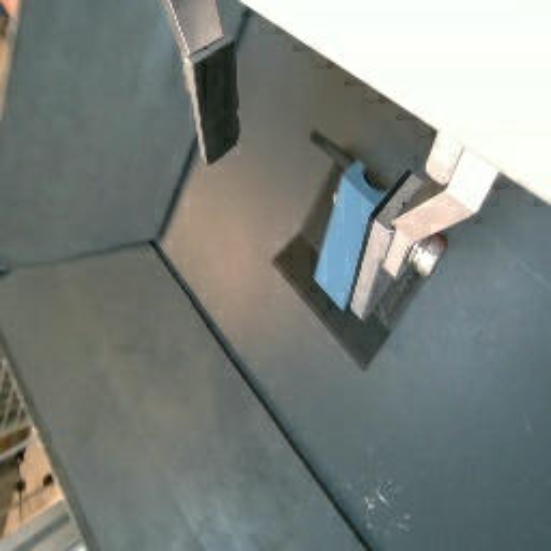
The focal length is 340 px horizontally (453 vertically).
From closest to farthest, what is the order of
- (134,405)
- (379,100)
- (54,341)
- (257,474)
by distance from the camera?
1. (379,100)
2. (257,474)
3. (134,405)
4. (54,341)

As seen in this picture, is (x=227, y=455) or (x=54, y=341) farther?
(x=54, y=341)

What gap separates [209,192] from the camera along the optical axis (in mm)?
425

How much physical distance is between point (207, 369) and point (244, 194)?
0.164 meters

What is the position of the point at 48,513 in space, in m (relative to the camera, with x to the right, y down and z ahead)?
(-0.254, 0.206, 0.383)

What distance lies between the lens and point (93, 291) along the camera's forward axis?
1.470 feet

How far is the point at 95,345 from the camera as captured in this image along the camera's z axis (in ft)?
1.375

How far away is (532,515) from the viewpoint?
0.896 ft

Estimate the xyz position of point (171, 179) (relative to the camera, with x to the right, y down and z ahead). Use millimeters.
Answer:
(-129, -94, 440)

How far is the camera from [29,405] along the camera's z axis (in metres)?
0.391

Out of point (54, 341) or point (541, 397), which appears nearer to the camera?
point (541, 397)

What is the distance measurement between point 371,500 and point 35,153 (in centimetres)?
48.8

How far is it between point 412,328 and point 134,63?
0.370 m

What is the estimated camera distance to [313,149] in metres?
0.352

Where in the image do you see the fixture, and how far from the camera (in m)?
[384, 326], 0.317 m

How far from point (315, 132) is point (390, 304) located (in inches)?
5.44

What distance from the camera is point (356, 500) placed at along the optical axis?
35.0cm

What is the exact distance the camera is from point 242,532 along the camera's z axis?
34.3 centimetres
